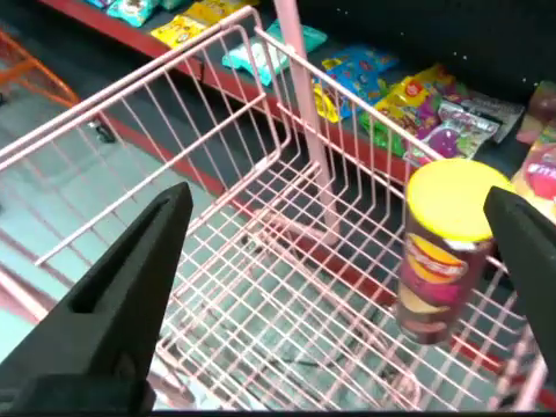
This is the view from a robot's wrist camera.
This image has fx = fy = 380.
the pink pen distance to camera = No pink pen visible.
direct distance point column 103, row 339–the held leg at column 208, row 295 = Not in frame.
